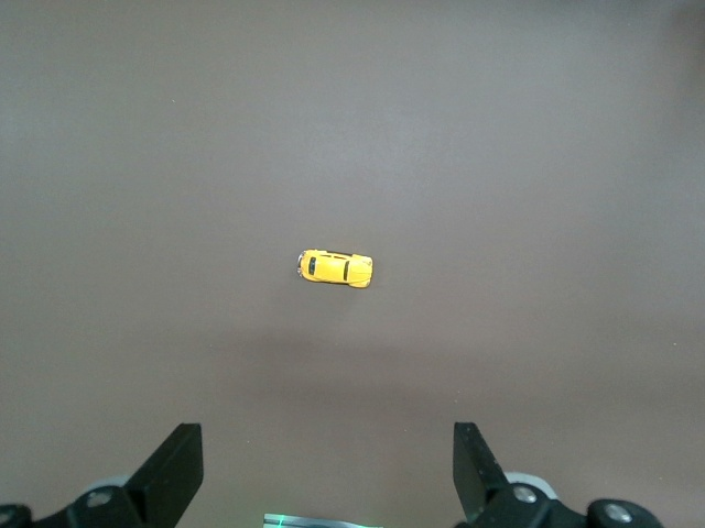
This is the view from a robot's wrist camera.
| depth to the spot at pixel (x=107, y=22) | 0.62m. |
| depth to the spot at pixel (x=73, y=506) | 0.10m. |
| depth to the spot at pixel (x=331, y=127) | 0.63m. |
| depth to the spot at pixel (x=290, y=227) | 0.64m. |
